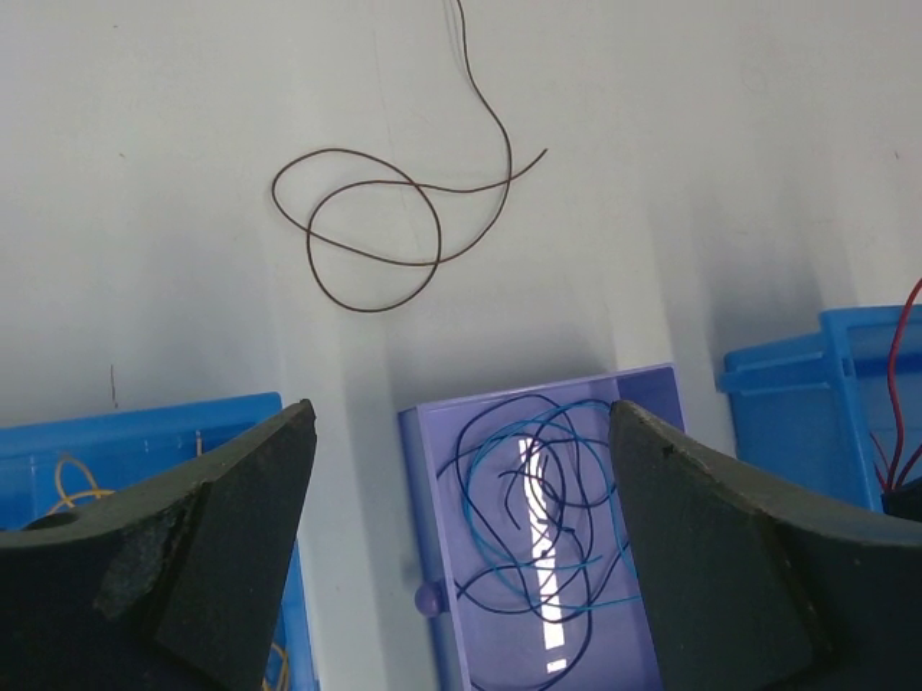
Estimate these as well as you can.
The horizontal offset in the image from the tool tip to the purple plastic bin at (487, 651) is 1.6 centimetres right.
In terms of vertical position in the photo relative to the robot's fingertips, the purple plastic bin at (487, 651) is further down.
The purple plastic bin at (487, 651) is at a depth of 35.9 centimetres.
